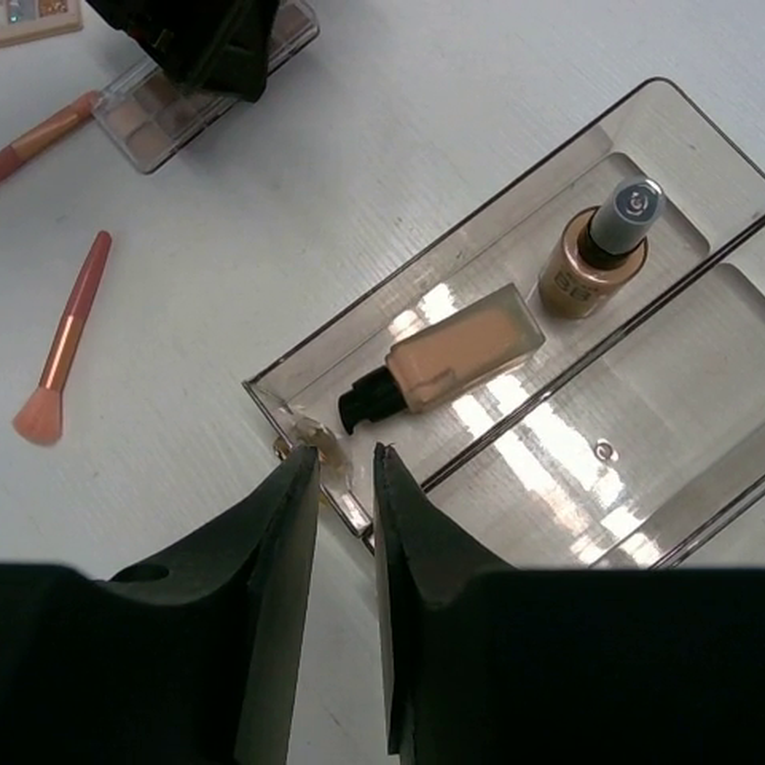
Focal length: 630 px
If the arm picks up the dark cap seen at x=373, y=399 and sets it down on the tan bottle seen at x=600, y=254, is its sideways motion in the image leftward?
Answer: no
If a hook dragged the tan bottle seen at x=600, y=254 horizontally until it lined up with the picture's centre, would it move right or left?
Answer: left
